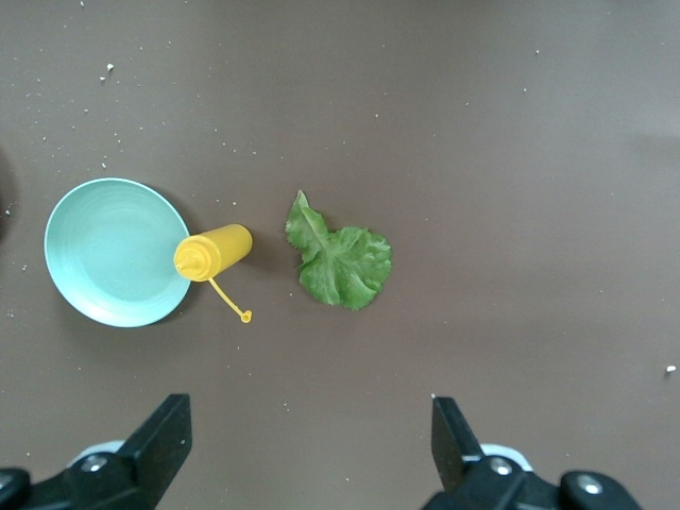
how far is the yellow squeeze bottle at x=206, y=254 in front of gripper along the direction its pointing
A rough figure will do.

25 centimeters more.

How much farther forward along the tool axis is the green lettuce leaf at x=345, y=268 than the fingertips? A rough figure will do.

Something like 38 centimeters.

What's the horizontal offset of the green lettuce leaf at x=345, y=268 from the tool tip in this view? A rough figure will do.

Approximately 2 centimeters right.

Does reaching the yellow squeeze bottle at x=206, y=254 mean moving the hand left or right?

Left, judging by the image.

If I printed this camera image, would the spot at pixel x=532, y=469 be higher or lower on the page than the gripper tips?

In the camera image, the spot at pixel x=532, y=469 appears lower than the gripper tips.

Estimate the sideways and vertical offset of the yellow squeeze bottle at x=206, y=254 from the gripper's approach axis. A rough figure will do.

It's 12 centimeters left and 3 centimeters up.

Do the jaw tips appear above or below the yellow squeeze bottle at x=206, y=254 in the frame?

In the frame, the jaw tips are below the yellow squeeze bottle at x=206, y=254.

